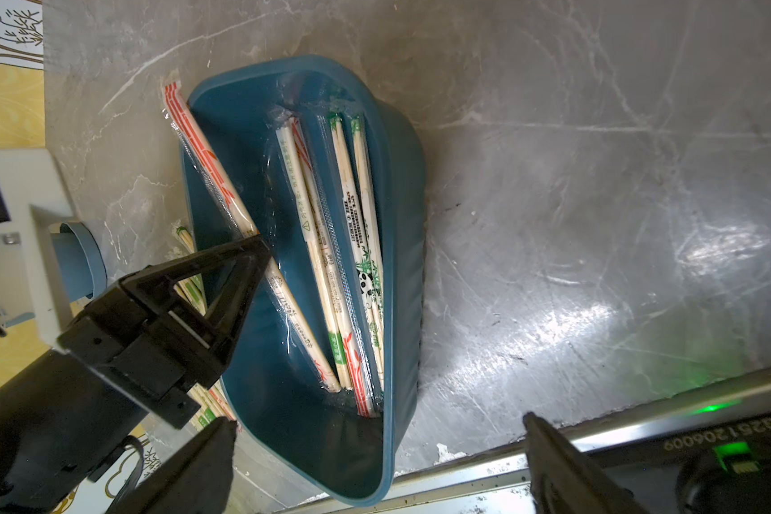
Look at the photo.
Operator: Relative to the gripper, where exactly is the dark teal plastic tray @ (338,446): left/right, above/below, ahead/behind?
Robot: Travel 2.5 centimetres left, 13.9 centimetres down and 8.8 centimetres forward.
